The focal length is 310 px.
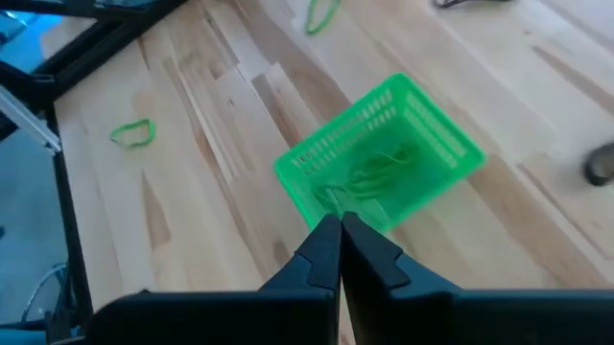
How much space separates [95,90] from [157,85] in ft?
0.429

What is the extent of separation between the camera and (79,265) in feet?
1.328

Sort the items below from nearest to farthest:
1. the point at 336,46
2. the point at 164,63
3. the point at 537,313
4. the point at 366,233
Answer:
1. the point at 537,313
2. the point at 366,233
3. the point at 336,46
4. the point at 164,63

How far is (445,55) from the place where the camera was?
34.1 cm

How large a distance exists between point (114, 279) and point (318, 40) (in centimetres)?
39.6

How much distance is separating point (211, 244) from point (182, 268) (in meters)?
0.045

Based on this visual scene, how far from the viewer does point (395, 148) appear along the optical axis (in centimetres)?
31.8

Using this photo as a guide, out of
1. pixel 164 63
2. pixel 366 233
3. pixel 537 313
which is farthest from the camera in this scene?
pixel 164 63

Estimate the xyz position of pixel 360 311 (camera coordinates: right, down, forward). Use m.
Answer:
(0.012, 0.034, 0.077)

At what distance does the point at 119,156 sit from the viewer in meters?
0.445

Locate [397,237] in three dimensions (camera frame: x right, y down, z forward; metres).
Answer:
(0.081, 0.062, 0.302)

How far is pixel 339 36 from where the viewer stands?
39.1 cm

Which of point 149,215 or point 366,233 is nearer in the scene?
point 366,233

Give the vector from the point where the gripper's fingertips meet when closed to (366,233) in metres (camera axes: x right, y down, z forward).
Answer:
(0.004, -0.002, -0.024)

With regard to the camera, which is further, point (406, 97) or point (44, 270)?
point (44, 270)

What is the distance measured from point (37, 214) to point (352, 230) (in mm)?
2167

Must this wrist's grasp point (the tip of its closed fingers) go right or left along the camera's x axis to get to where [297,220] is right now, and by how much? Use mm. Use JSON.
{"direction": "left", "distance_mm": 27}

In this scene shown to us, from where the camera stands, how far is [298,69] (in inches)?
15.56

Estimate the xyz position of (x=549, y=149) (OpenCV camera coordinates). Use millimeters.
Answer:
(216, -21, 283)

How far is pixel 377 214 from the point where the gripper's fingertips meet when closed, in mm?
208

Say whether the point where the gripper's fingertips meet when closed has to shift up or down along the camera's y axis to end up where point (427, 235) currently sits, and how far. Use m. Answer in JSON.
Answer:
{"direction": "down", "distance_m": 0.040}

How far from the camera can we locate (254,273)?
0.334 m

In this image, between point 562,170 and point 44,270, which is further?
point 44,270

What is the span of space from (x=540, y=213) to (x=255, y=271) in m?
0.278

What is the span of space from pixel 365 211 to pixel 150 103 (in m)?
0.357

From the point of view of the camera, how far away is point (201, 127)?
415 millimetres

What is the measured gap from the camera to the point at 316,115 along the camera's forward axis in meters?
0.368
